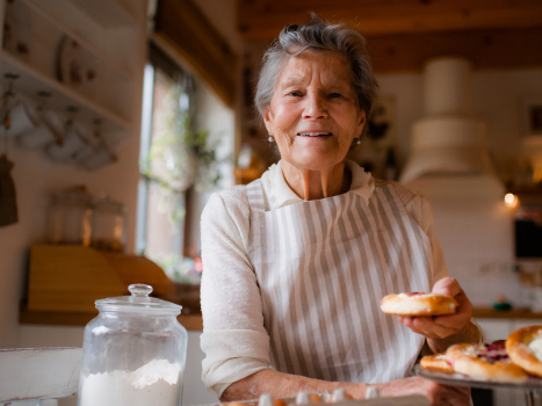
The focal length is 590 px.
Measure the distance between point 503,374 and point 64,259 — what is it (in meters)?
1.65

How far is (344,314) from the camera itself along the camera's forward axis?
3.78ft

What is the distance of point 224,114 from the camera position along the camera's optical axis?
4.33m

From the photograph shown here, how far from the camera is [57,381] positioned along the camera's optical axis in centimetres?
102

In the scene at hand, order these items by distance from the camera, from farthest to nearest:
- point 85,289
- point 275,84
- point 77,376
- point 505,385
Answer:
point 85,289 → point 275,84 → point 77,376 → point 505,385

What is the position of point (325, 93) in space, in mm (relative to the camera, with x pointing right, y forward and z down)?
(113, 1211, -228)

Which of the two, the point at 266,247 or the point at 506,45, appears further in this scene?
the point at 506,45

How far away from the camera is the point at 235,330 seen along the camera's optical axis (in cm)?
102

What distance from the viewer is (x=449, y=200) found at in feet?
15.3

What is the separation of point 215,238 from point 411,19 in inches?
139

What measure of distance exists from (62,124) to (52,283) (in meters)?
0.55

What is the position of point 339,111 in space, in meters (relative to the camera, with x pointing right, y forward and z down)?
(0.14, 1.21, -0.19)

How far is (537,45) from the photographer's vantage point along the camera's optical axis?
4756 millimetres

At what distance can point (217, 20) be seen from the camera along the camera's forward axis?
4.08 m

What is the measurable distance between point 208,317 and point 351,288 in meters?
0.30

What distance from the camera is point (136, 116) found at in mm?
2794

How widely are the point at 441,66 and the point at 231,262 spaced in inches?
152

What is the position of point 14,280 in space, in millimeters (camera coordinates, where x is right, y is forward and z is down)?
(-865, 1999, 260)

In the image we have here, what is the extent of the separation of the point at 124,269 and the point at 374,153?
323cm

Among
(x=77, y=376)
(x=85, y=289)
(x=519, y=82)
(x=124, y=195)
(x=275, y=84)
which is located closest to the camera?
(x=77, y=376)

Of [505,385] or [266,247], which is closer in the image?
[505,385]

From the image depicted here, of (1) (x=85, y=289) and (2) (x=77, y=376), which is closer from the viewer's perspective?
(2) (x=77, y=376)

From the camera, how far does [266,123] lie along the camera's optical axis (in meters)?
1.37
